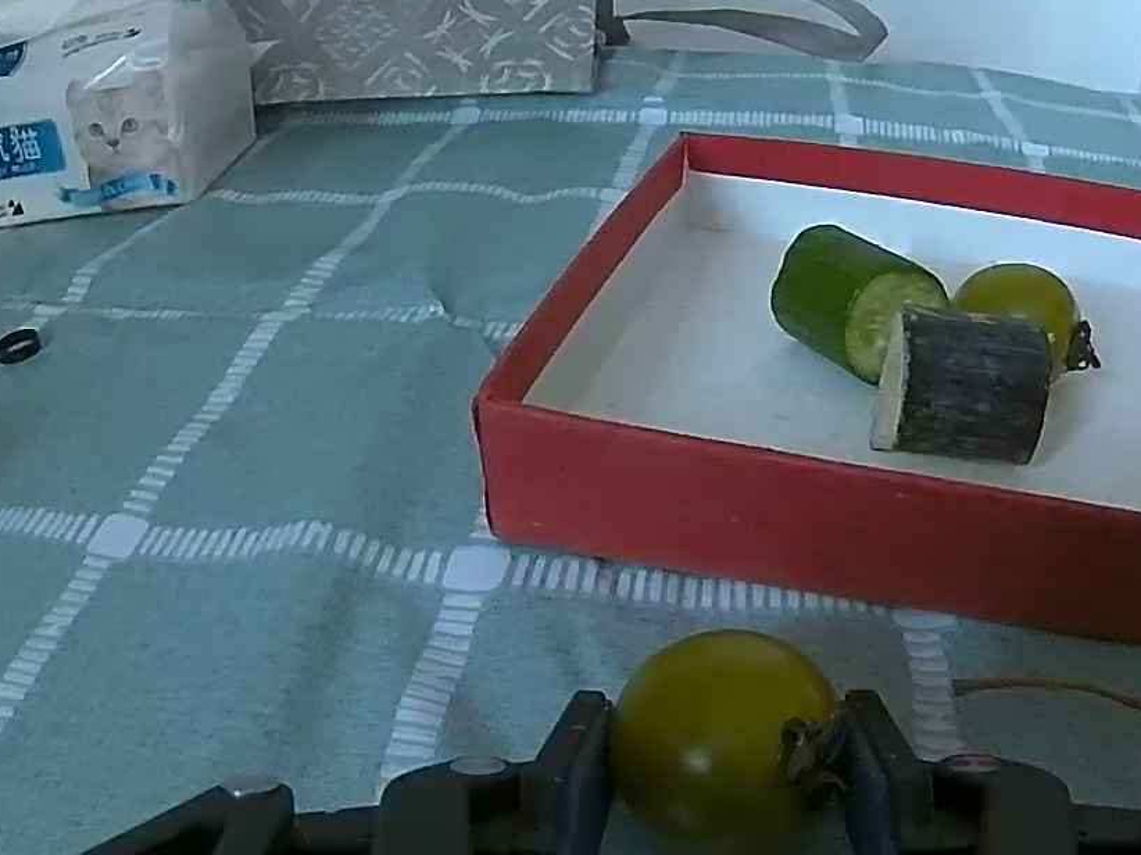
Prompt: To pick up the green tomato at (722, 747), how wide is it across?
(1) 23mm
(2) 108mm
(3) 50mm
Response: (1) 23mm

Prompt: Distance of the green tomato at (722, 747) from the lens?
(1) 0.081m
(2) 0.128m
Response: (2) 0.128m

